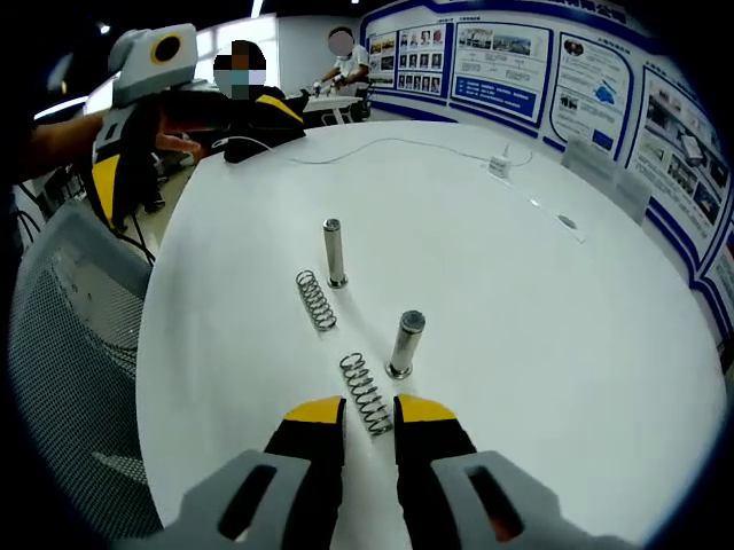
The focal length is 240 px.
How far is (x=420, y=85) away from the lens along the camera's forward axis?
2.36 m

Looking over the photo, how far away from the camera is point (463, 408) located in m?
0.13

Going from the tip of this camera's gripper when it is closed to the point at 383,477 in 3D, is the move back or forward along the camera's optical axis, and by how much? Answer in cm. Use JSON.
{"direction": "back", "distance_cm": 2.3}

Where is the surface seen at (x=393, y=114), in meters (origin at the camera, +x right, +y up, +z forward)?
(0.362, 2.726, 3.165)

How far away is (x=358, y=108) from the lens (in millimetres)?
2034

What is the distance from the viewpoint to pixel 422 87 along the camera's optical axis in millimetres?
2350

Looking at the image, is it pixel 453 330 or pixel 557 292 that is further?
pixel 557 292

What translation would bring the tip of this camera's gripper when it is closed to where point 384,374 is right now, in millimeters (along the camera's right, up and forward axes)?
(5, 5, 22)

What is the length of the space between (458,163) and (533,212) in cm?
19.4

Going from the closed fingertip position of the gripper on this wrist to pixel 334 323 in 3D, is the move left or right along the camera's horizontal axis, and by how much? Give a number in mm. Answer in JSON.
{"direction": "left", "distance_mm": 30}

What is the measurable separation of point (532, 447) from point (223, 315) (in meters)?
0.25

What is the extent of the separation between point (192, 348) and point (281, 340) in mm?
80

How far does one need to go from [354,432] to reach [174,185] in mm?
4163

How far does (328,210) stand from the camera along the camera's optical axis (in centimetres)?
27.8

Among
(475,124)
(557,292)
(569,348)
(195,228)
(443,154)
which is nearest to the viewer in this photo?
(569,348)

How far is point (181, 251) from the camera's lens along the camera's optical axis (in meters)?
0.23

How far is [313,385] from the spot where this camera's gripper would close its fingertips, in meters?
0.04

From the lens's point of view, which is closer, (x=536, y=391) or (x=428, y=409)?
(x=428, y=409)

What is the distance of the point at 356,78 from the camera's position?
5.829ft

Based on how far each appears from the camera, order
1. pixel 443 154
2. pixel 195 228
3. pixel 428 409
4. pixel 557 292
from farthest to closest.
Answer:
pixel 443 154 → pixel 195 228 → pixel 557 292 → pixel 428 409

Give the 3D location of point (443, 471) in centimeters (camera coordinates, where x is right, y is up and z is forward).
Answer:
(1.7, -4.5, 4.4)

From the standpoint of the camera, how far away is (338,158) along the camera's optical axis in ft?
1.35

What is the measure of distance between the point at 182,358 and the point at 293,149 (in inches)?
19.56

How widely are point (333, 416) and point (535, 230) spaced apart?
12.88 inches

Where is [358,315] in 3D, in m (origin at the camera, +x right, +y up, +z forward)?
(-0.009, -0.023, 0.178)

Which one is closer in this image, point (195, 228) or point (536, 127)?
point (195, 228)

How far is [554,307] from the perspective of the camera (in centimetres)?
18.4
